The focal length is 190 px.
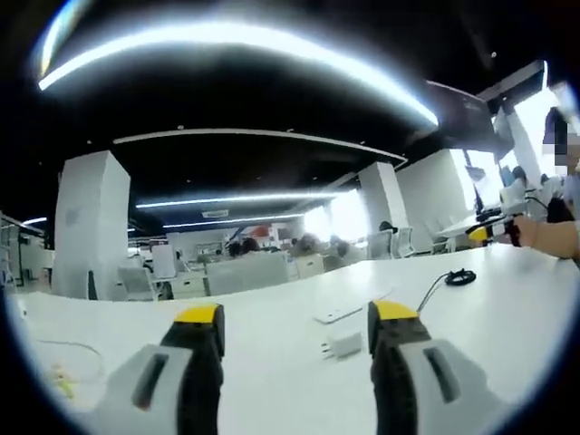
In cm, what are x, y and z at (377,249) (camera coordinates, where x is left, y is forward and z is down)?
(-108.9, 228.2, 41.0)

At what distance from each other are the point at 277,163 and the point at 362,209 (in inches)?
116.15

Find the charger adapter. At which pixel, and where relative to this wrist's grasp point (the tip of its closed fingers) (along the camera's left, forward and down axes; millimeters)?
(344, 344), offset (-82, 114, 143)

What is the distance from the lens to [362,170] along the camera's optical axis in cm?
509.0

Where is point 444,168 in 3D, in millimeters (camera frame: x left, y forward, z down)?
(-3971, 3729, -1303)

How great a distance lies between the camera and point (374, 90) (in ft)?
6.994

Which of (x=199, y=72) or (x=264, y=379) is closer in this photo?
(x=264, y=379)

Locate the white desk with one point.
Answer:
[272, 362]

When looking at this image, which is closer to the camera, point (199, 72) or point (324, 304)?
point (324, 304)

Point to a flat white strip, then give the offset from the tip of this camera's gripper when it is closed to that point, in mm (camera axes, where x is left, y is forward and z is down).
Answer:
[337, 314], offset (-110, 289, 185)

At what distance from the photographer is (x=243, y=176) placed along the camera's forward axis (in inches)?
159.78

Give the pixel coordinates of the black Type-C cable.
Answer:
[458,277]

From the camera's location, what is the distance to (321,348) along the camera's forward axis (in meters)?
0.271

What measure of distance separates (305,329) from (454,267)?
0.544 meters

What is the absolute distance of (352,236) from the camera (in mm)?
5687

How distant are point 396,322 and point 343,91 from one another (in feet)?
9.171

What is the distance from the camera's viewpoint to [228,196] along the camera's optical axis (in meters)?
4.823

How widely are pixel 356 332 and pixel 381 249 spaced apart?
2290 mm

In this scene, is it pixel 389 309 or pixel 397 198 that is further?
pixel 397 198

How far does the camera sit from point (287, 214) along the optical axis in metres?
5.603

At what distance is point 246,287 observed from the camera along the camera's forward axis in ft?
3.358
